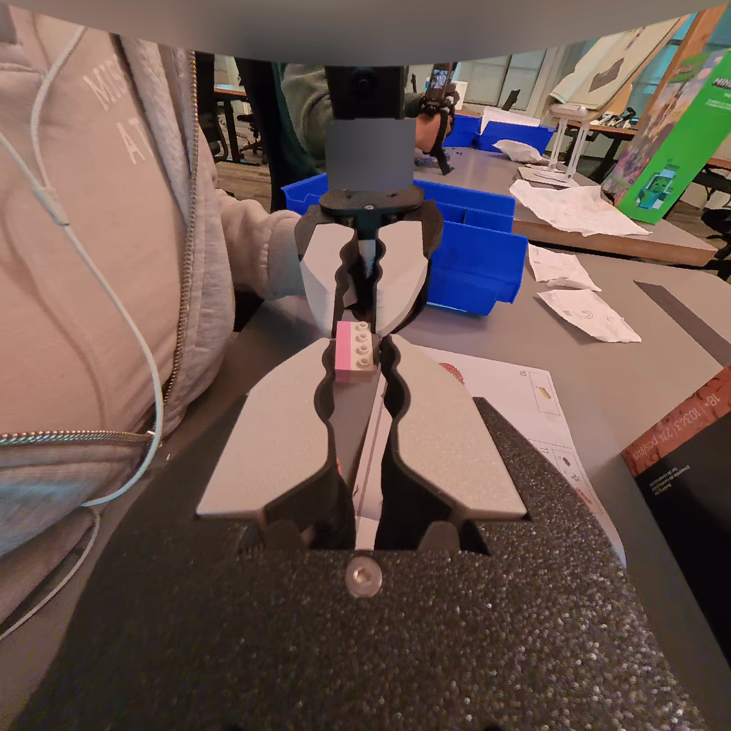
Please tell me whether the point at (157, 200) or the point at (490, 509) is farther from the camera. The point at (157, 200)
From the viewpoint of this shot, is the point at (706, 680) under 30 cm away? (Y/N) Y
I'd like the distance from the camera to the point at (84, 514). Round it. ~18 cm
Distance of the point at (336, 279) from the lens? Round it. ~16 cm
Tell me the distance from the viewpoint to the point at (503, 647). Round it. ~4 cm
What's the straight distance from the point at (706, 680) over to the point at (425, 333)? Round it. ~30 cm
